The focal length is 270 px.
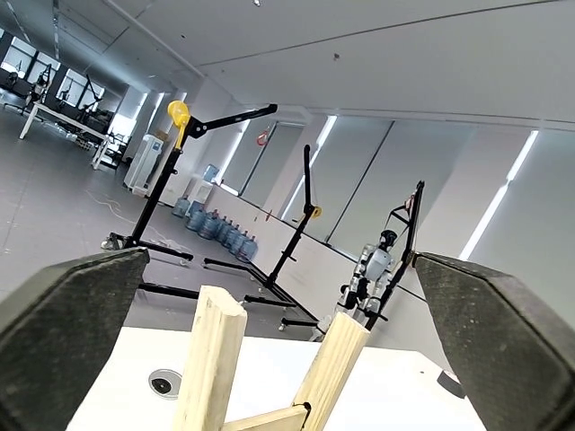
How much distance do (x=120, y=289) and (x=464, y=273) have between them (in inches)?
3.75

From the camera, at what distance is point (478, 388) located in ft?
0.212

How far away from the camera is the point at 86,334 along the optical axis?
0.214 ft

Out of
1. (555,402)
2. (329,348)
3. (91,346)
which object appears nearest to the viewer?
(555,402)

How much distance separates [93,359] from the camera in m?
0.069

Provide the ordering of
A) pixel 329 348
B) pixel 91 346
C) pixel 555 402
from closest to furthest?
pixel 555 402, pixel 91 346, pixel 329 348

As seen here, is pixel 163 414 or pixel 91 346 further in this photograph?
pixel 163 414

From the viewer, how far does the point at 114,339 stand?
78mm

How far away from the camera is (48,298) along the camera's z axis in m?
0.053

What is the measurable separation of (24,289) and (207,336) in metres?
0.087

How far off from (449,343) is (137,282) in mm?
96

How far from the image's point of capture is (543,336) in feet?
0.163

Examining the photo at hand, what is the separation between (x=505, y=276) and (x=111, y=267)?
3.96 inches

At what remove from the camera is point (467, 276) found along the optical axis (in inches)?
2.74

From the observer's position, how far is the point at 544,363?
0.158 feet

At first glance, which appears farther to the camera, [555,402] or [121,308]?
[121,308]

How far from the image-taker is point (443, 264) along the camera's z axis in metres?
0.081

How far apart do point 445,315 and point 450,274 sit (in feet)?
0.040

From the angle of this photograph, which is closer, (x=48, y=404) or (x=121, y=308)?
(x=48, y=404)

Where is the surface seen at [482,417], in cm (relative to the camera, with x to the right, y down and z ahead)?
(4.6, 4.2, 6.3)

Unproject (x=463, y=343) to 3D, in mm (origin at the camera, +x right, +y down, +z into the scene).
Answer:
(45, 28, 71)

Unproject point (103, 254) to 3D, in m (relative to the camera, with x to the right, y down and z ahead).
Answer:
(-0.051, 0.005, 0.075)

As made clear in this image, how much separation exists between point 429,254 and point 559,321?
3.9 cm
